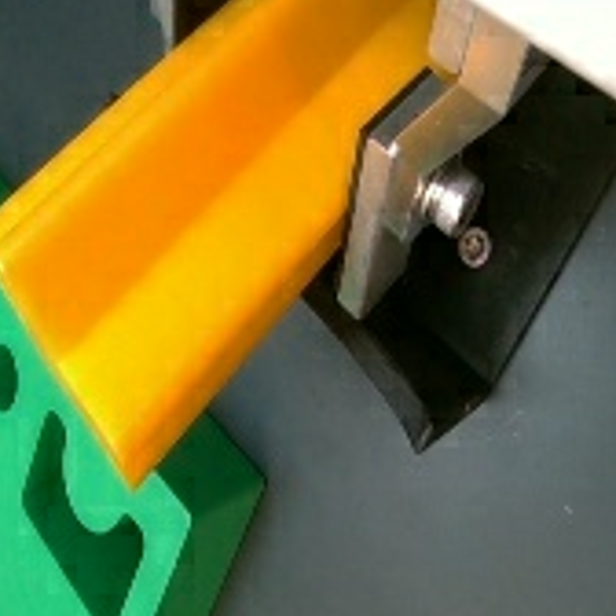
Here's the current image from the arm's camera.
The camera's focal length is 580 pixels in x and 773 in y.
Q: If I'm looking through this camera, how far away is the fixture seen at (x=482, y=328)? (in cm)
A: The fixture seen at (x=482, y=328) sits about 19 cm away.
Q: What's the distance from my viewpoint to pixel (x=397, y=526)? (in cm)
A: Roughly 21 cm.
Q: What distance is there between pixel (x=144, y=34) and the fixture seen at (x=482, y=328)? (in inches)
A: I'd say 7 in.
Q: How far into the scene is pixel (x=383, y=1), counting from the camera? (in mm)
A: Its depth is about 155 mm.
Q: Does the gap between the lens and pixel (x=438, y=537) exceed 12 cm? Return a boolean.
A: True
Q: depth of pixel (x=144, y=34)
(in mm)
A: Its depth is about 262 mm.
